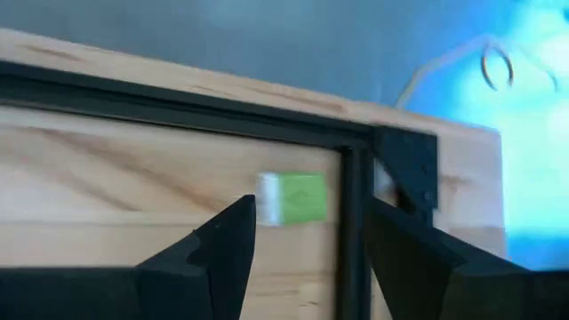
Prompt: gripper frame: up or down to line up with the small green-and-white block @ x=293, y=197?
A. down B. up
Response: A

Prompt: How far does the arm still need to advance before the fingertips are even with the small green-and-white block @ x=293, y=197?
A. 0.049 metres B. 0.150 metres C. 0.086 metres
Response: C

